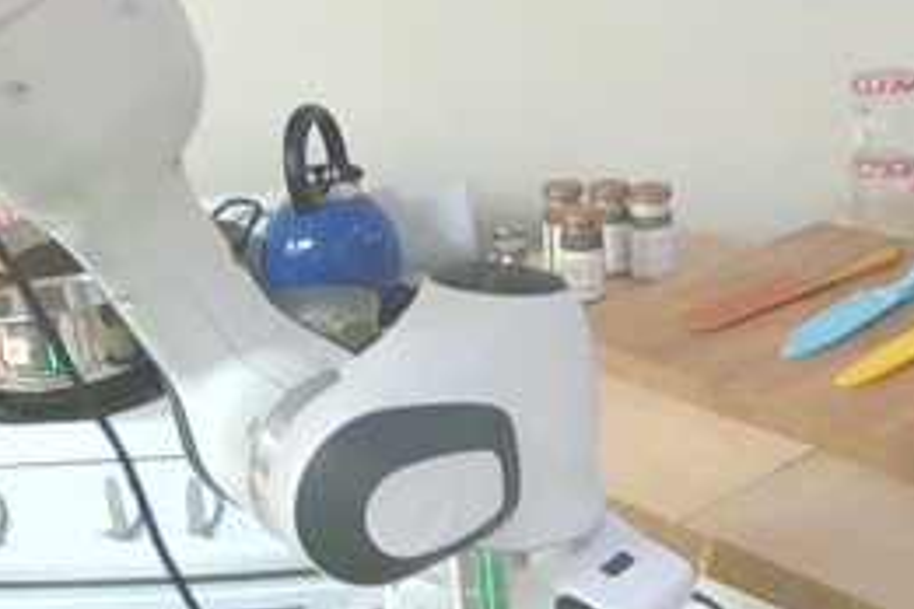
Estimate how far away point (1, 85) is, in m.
0.47
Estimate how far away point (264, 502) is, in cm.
63.1
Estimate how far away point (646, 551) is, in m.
0.69
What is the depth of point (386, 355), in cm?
62.4
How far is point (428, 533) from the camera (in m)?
0.61
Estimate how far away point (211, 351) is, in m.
0.67
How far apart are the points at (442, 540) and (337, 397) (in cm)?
8.0
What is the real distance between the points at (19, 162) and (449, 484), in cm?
22.7
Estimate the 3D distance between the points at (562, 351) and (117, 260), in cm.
20.7
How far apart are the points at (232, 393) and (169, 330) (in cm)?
4.3
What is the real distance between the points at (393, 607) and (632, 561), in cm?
16.2
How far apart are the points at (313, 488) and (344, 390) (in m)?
0.05
